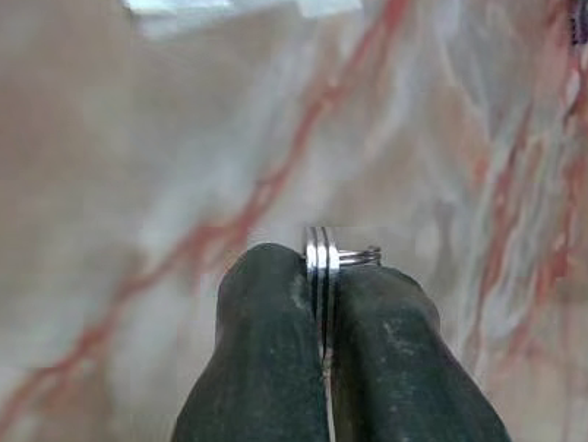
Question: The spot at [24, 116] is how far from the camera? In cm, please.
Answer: Maybe 13.6 centimeters.

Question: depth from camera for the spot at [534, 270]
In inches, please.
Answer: About 17.0 inches from the camera.

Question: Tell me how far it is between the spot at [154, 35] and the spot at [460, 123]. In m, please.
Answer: The distance is about 0.186 meters.

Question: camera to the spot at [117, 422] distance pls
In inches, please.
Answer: 6.7 inches.

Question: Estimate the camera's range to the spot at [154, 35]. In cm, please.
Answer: The spot at [154, 35] sits about 15.9 centimeters away.

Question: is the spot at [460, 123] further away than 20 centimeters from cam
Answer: yep

